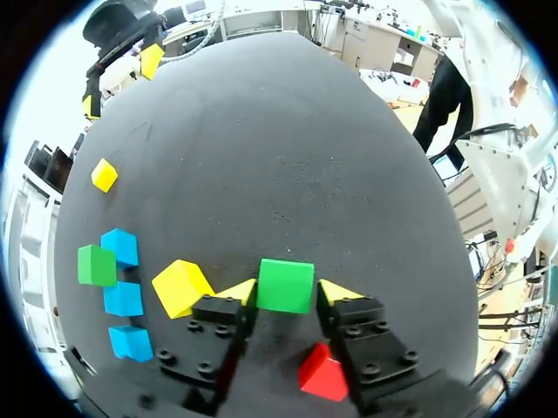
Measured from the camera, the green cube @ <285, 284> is 0.098 metres away.
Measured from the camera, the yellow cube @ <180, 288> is 0.095 metres away.
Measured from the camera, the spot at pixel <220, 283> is 0.125 metres away.
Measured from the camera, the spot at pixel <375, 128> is 0.182 metres away.
